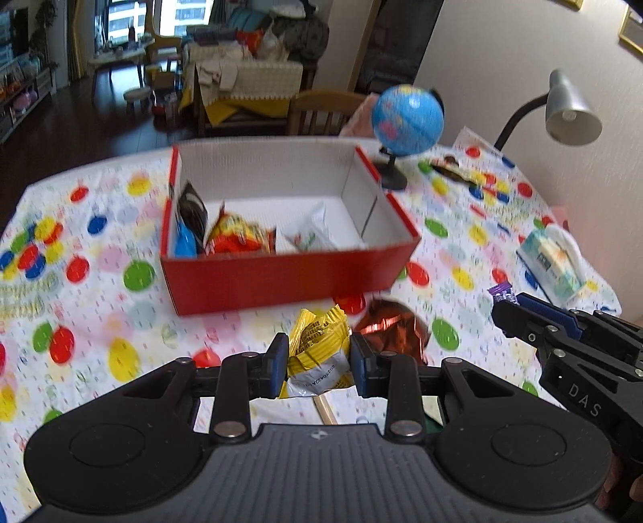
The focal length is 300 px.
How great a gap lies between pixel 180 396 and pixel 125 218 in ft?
1.406

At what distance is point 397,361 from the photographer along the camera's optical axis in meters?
0.098

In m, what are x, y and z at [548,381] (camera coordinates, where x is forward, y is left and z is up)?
(0.107, -0.112, -0.055)

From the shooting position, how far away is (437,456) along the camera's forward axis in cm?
5.0

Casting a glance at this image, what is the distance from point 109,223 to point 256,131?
6.242ft

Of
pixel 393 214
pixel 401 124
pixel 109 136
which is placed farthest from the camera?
pixel 109 136

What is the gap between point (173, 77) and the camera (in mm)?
2208

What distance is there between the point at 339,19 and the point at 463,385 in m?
2.278

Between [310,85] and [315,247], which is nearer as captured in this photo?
[315,247]

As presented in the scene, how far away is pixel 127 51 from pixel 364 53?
2491 mm

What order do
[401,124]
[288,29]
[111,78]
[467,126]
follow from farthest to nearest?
[111,78], [288,29], [467,126], [401,124]

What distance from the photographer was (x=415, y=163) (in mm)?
648

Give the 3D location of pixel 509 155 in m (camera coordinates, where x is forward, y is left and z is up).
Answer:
(0.808, -0.638, 0.376)

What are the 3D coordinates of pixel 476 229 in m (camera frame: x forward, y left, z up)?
(0.551, -0.322, 0.080)

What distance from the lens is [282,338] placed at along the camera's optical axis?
13.1cm

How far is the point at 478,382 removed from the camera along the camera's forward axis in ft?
0.271

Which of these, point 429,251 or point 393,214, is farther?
point 429,251

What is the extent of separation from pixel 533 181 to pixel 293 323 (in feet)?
2.918

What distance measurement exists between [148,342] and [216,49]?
7.876 feet

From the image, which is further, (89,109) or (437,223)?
(89,109)

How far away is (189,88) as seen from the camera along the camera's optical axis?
63.06 inches

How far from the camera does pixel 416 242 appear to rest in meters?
0.330

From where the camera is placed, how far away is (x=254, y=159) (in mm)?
418
